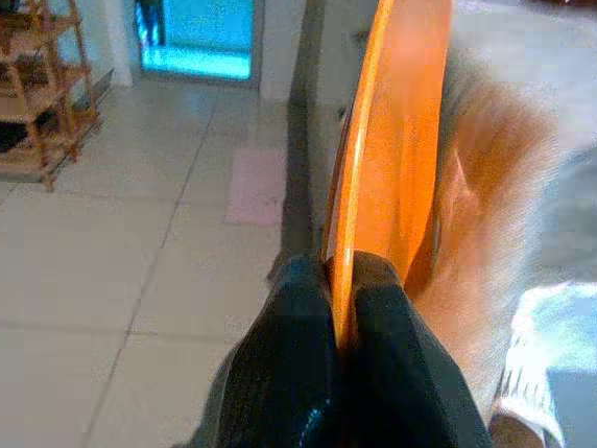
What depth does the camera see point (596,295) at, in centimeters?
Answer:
It's 24.5 cm away.
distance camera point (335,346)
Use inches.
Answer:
Maybe 2.5 in.
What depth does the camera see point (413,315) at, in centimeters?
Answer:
6.8 cm from the camera.
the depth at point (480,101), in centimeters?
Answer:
Estimated at 24.0 cm.
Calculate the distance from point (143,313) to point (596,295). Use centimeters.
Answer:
Roughly 99.5 cm in a straight line.
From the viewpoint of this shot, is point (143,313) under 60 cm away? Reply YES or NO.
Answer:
NO
